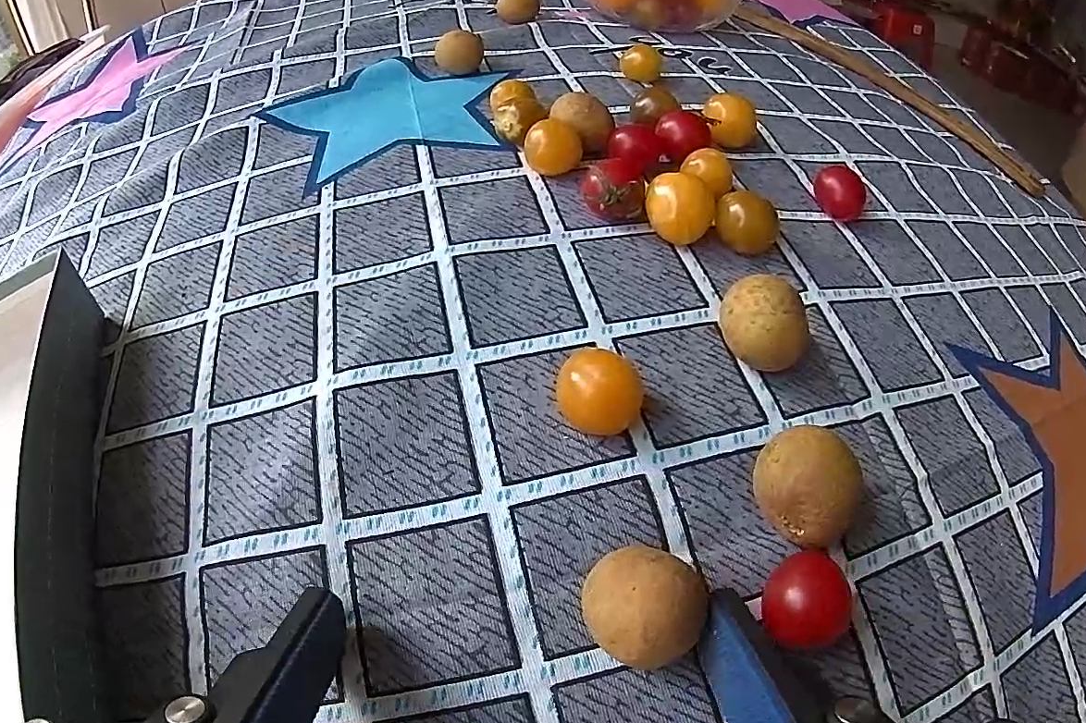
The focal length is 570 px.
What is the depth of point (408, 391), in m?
0.149
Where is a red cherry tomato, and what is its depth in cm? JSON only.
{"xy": [808, 599], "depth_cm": 10.4}
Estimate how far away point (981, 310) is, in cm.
17.1
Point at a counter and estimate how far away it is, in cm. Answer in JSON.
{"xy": [422, 331], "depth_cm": 15.8}
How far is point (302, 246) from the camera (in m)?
0.180
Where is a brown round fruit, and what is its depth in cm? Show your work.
Position in the image: (644, 619)
Endpoints: (611, 655), (676, 556)
Apparent size = √((676 − 611)² + (655 − 556)²) = 118 px
Actual size ≈ 2.3 cm
Distance = focal length × actual size ÷ apparent size = 570 × 2.3 ÷ 118 = 11.1 cm
